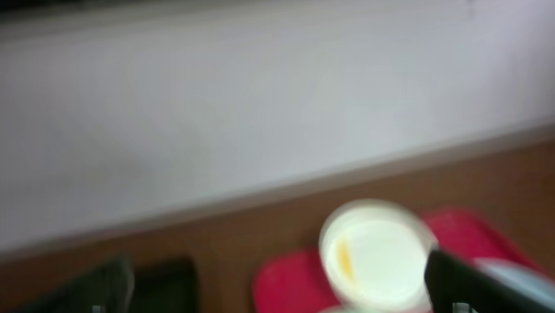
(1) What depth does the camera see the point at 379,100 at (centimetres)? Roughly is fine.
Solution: 59 centimetres
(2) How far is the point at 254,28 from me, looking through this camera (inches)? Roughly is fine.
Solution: 19 inches
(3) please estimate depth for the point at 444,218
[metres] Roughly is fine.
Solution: 0.53 metres
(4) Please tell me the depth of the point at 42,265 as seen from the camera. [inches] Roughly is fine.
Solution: 22 inches
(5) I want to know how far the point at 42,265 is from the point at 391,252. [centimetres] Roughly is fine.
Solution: 64 centimetres
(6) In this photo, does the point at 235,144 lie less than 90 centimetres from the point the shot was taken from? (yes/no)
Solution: yes
